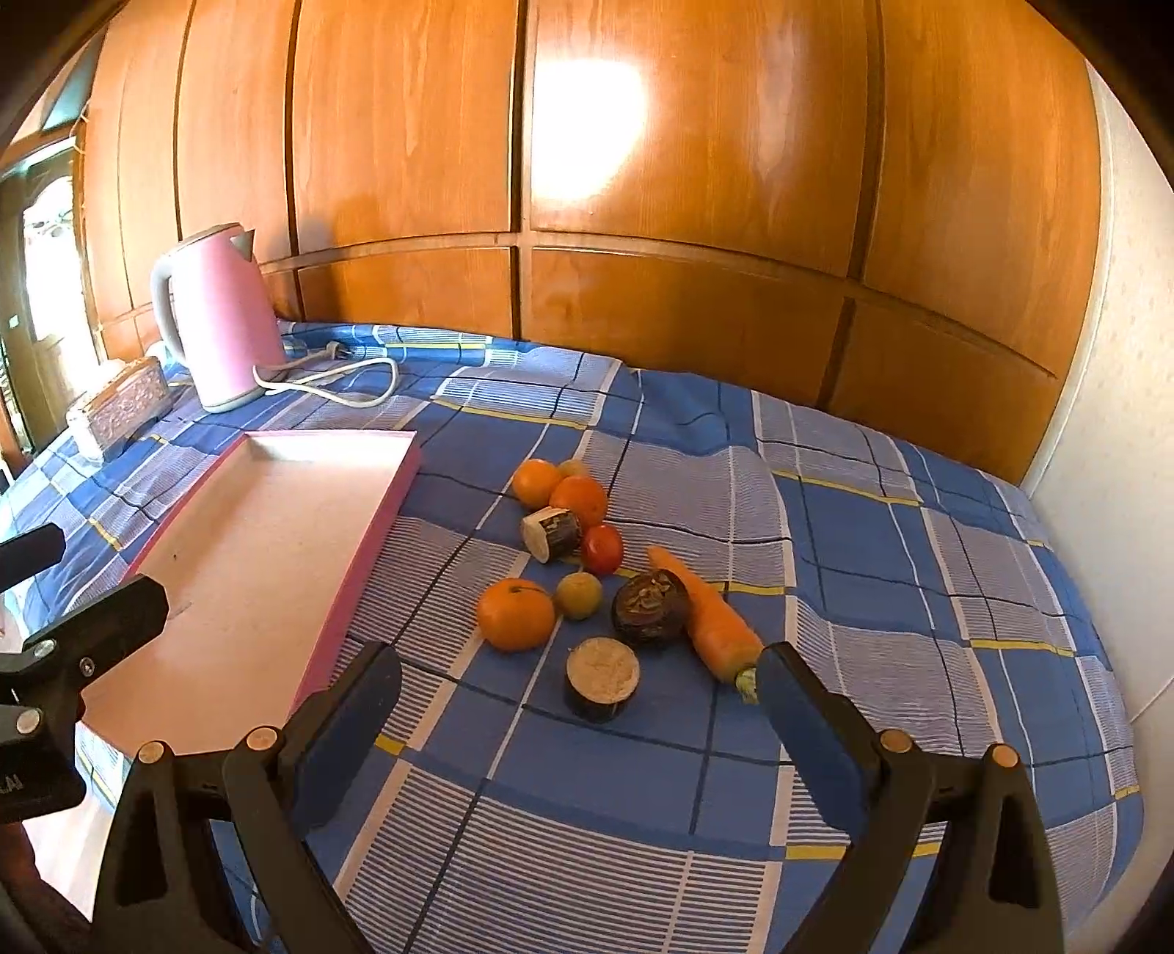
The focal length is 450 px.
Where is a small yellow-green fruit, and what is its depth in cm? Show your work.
Pixel: (579, 595)
Edge pixels: (568, 574), (590, 616)
Size in the image = sqrt((590 - 568)^2 + (616 - 574)^2) = 47 px
Real size ≈ 2.7 cm
Distance = focal length * real size / size in the image = 450 * 2.7 / 47 = 25.9 cm
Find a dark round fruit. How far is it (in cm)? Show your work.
Pixel: (650, 609)
Edge pixels: (611, 607), (690, 607)
Size in the image = 690 - 611 = 79 px
Real size ≈ 4.3 cm
Distance = focal length * real size / size in the image = 450 * 4.3 / 79 = 24.5 cm
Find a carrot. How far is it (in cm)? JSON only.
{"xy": [708, 615], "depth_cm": 23.1}
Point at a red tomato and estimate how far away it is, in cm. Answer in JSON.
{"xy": [602, 549], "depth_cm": 27.3}
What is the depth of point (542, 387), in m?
0.44
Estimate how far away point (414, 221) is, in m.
0.46
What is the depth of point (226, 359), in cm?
41.7
